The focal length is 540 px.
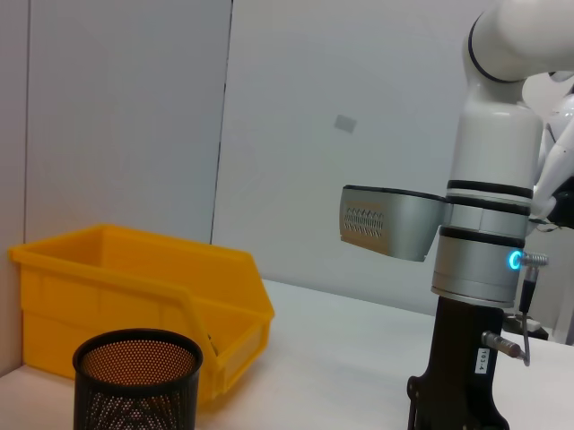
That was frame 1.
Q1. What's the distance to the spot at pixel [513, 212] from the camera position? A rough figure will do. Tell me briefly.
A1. The depth is 39cm.

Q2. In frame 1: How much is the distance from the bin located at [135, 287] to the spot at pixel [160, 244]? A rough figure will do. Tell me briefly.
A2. Around 14cm, point to point.

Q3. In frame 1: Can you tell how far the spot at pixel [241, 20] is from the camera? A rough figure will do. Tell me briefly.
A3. 83cm, roughly.

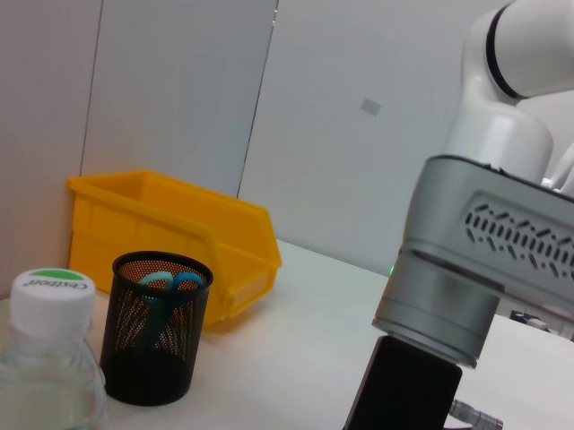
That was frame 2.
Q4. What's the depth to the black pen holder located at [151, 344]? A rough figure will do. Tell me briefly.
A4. 44cm from the camera.

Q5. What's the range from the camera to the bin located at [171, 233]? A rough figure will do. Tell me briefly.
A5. 56cm from the camera.

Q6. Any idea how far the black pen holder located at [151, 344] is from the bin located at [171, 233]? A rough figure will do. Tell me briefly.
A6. The distance is about 15cm.

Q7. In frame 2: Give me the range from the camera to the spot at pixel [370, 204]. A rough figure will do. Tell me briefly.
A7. Roughly 91cm.

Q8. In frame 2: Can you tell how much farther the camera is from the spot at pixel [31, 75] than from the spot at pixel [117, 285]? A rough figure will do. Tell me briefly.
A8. 9cm more distance.

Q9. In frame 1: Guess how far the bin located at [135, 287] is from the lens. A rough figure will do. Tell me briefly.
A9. 46cm from the camera.

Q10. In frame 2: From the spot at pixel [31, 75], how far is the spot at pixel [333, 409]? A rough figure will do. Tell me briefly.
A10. I get 42cm.

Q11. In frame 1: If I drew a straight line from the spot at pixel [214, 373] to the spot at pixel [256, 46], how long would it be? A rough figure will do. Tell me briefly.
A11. approx 54cm

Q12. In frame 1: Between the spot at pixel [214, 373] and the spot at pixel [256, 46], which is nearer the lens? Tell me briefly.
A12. The spot at pixel [214, 373], it seems.

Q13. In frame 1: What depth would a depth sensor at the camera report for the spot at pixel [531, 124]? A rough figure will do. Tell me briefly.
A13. It's 40cm away.

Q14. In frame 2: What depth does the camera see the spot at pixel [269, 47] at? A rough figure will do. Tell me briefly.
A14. About 93cm.

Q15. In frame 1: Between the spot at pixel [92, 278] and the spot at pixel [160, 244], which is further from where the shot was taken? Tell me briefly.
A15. My answer is the spot at pixel [160, 244].

